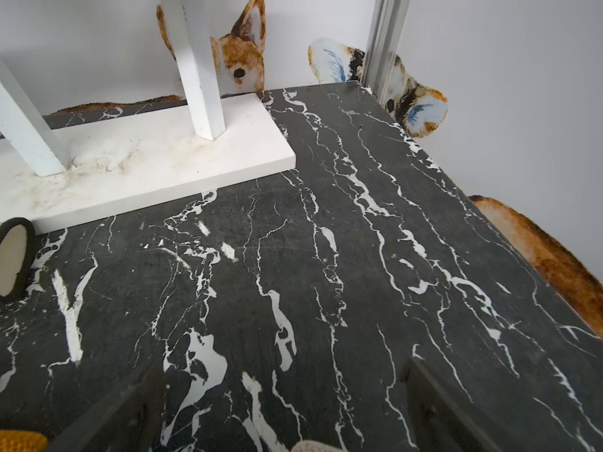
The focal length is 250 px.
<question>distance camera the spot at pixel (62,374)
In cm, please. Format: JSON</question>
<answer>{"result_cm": 14.4}</answer>
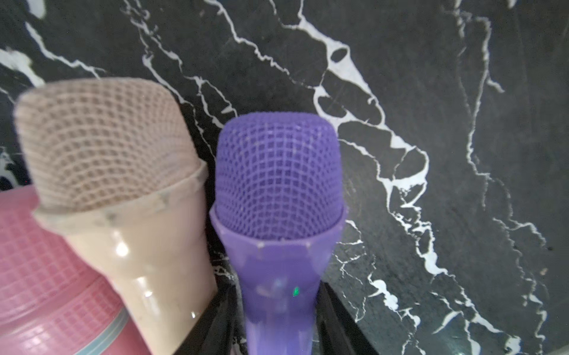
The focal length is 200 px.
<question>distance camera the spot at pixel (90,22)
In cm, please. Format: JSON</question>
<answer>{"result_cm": 7.6}</answer>
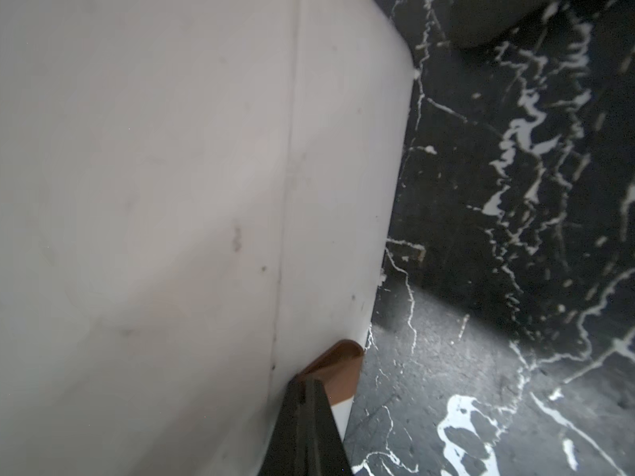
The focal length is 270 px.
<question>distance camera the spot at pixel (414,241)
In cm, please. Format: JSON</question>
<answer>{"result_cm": 12.5}</answer>
